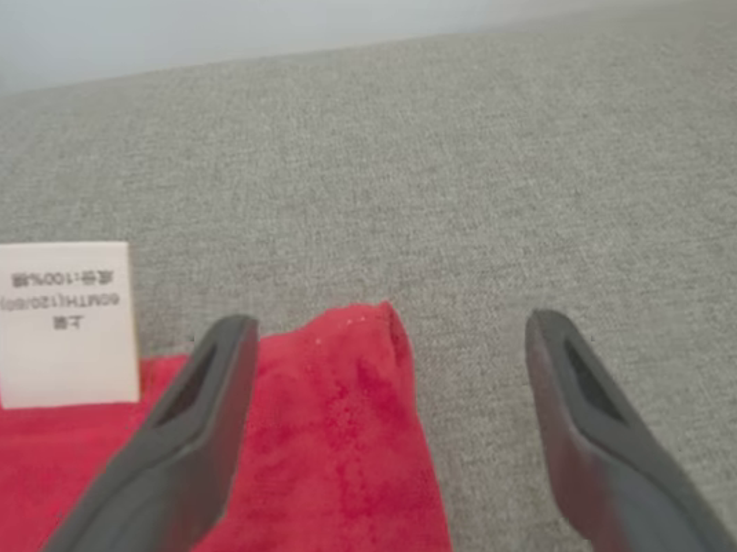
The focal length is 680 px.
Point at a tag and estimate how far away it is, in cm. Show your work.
Position in the image: (62, 282)
Opposite edges: (59, 242), (69, 403)
Size in pixels = sqrt((69 - 59)^2 + (403 - 242)^2) = 161 px
Real size: about 3.3 cm
Distance from the camera = focal length * real size / size in pixels = 680 * 3.3 / 161 = 13.9 cm
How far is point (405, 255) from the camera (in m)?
0.17
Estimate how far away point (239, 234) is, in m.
0.18
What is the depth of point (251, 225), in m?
0.19
